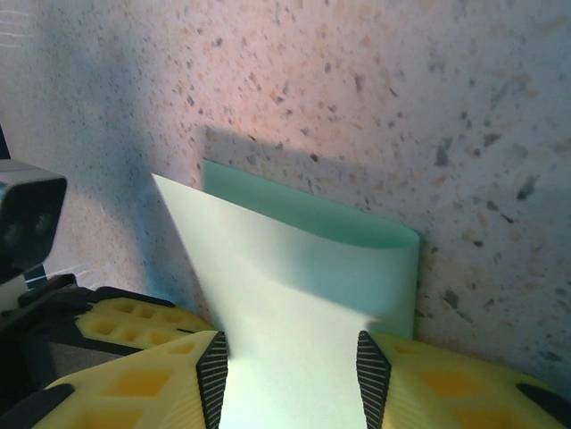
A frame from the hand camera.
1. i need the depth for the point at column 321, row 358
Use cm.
It's about 11 cm away.
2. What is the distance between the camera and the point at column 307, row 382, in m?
I'd estimate 0.12 m.
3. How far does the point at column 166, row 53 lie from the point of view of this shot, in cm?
Roughly 14 cm from the viewpoint.
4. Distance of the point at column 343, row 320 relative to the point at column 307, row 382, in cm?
Somewhere around 4 cm.
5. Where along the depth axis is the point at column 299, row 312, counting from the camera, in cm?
Its depth is about 12 cm.
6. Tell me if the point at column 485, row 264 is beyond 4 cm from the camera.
yes
